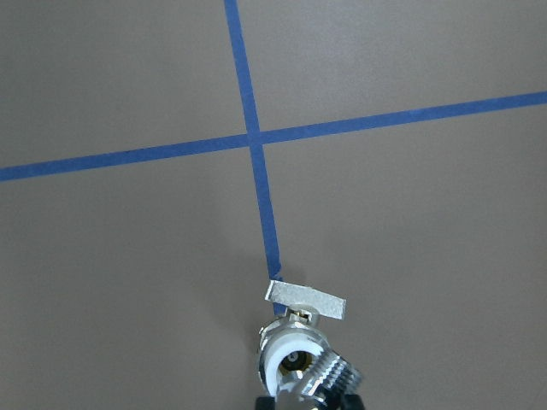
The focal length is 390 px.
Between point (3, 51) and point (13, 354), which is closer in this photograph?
point (13, 354)

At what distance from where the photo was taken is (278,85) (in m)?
0.305

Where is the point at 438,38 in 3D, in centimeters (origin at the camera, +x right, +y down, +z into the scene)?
(13.1, -13.2, 31.4)

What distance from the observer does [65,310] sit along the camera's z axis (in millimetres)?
279

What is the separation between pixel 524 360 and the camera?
0.286 meters

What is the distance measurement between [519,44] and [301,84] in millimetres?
180

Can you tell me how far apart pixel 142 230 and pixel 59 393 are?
0.411 ft

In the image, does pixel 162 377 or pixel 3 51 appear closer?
pixel 162 377

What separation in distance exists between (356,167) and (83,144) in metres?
0.206

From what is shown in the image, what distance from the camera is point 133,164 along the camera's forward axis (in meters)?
0.294

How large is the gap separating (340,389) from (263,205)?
161 millimetres

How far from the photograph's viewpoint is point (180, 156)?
0.970 ft

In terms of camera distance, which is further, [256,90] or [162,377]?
[256,90]

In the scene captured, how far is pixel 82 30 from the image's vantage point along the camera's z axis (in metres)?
0.305

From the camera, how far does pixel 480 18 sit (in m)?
0.318

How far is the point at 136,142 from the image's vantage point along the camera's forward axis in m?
0.295

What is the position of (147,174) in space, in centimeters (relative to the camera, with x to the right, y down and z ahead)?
(-9.4, -2.1, 29.3)

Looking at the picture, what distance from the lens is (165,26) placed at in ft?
1.009

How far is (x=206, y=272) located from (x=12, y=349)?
0.145 metres

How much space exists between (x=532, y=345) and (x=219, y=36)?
331 millimetres

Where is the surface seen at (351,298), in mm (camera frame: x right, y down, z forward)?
(57, 69, 288)
